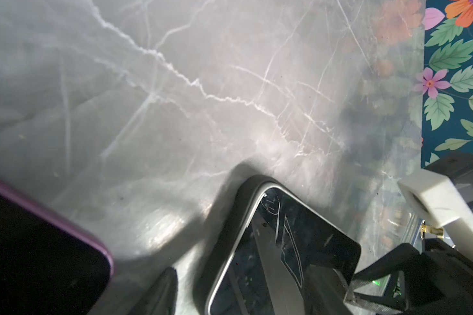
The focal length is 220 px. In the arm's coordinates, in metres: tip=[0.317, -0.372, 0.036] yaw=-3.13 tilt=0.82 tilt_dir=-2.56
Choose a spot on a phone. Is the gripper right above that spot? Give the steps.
Phone: at (277, 238)
Spot straight below the gripper: (221, 267)
Error right in the picture: about 0.039 m
Error up in the picture: about 0.004 m
Picture right, in the arm's axes = (cos(yaw), sin(yaw)) = (cos(-3.13), sin(-3.13)) = (-1.000, -0.012)
Picture up, in the arm's axes = (-sin(yaw), cos(yaw)) = (0.012, -1.000)
Move = error right * picture right + error up * picture up = 0.039 * (-1.000, -0.012) + 0.004 * (0.012, -1.000) = (-0.039, -0.004) m
Target = tip + move = (0.317, -0.372) + (-0.039, -0.004) = (0.278, -0.376) m
Length of the move = sqrt((-0.039)^2 + (-0.004)^2) = 0.039 m
Lined up (within 0.02 m)? 0.039 >= 0.02, so no
